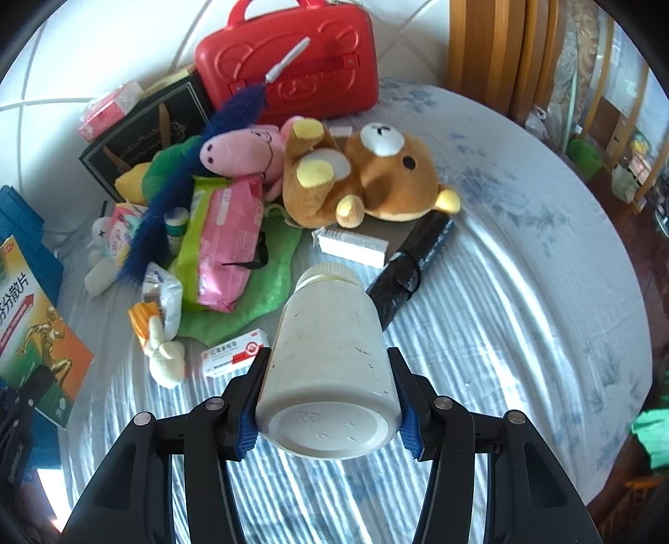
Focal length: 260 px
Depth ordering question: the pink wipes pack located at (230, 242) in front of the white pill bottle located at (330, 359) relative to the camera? No.
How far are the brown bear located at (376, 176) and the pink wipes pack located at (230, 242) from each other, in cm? Roughly 15.5 cm.
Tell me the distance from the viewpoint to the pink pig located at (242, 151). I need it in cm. Roughly 22.4 cm.
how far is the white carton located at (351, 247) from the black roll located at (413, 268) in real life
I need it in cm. Roughly 6.7 cm.
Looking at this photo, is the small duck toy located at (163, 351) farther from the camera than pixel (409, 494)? Yes.
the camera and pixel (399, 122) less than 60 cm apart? Yes.
